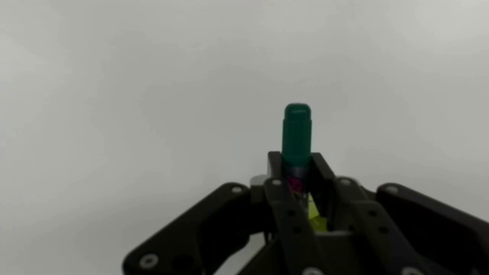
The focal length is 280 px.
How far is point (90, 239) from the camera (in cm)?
32.0
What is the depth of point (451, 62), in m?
0.326
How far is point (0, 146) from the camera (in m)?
0.304
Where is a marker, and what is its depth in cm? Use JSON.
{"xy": [298, 122], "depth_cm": 15.7}
